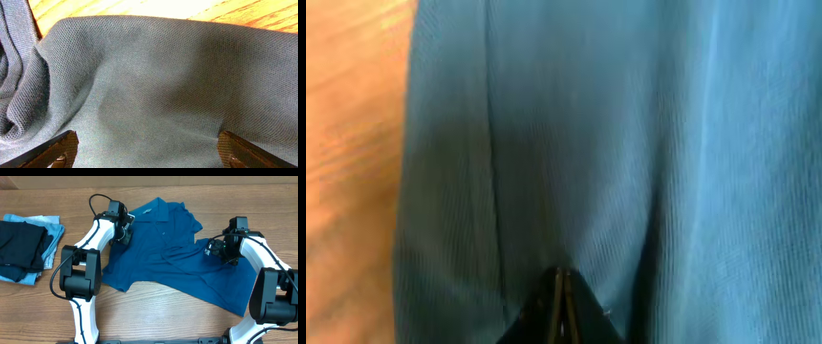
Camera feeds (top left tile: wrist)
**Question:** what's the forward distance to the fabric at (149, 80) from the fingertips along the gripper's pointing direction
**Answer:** Estimated 2.7 centimetres.

